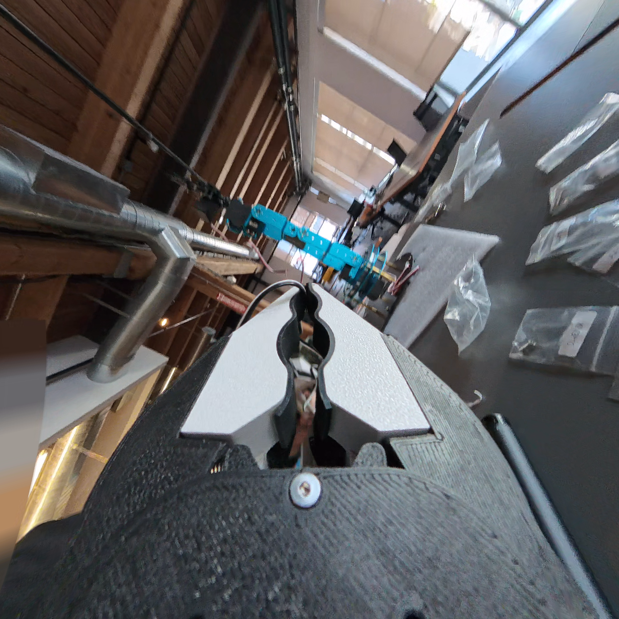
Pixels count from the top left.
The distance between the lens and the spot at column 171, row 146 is 319 centimetres.
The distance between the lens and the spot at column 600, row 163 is 20 centimetres.
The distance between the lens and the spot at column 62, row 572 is 4 centimetres.
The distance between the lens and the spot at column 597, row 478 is 12 centimetres.
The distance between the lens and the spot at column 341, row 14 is 369 centimetres.
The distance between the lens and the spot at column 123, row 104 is 214 centimetres.
